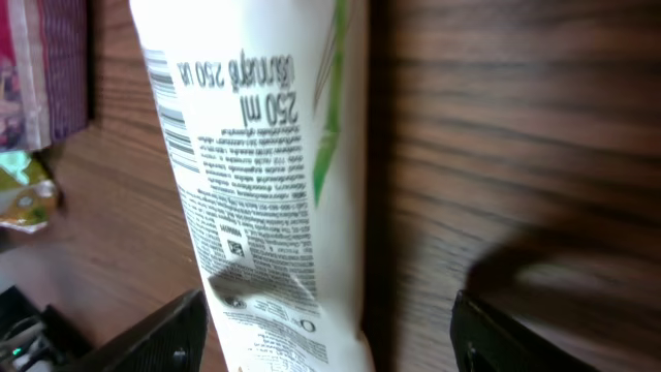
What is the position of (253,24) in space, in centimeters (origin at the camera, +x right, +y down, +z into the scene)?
(-1.4, -3.0, 6.2)

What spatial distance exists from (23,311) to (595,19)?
2.825ft

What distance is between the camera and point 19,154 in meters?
0.227

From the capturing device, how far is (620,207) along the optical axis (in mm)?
73

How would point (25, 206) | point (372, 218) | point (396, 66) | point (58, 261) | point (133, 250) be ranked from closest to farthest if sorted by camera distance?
1. point (396, 66)
2. point (372, 218)
3. point (133, 250)
4. point (25, 206)
5. point (58, 261)

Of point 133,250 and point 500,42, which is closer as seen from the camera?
point 500,42

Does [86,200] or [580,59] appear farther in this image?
[86,200]

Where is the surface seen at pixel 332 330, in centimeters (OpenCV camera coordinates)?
(0.1, 4.3, 9.9)

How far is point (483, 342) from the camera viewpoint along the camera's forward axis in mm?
75

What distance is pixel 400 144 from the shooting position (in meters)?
0.096

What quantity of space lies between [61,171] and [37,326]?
35.9cm

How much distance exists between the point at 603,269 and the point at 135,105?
19.2 centimetres

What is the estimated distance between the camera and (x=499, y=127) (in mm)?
80

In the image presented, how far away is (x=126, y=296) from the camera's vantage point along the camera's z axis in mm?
285

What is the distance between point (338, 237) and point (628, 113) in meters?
0.067

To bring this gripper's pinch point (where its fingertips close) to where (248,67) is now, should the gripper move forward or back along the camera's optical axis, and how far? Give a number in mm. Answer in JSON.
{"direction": "back", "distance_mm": 29}

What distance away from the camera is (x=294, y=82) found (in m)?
0.067

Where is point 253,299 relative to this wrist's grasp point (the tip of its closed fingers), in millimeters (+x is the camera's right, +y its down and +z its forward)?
(-22, 0, 7)

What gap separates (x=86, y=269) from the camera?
1.068 feet

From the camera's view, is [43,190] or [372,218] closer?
[372,218]

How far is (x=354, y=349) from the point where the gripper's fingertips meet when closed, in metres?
0.021

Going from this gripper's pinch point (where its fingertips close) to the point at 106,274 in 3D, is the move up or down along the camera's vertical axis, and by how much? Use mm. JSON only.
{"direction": "down", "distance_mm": 44}

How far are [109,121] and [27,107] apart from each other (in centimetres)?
3.7

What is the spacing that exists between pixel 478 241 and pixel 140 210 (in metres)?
0.193

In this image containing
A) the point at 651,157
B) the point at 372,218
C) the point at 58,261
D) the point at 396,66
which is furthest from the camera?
the point at 58,261

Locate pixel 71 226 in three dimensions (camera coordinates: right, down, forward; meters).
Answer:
(-0.231, 0.038, 0.299)

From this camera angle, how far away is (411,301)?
115mm
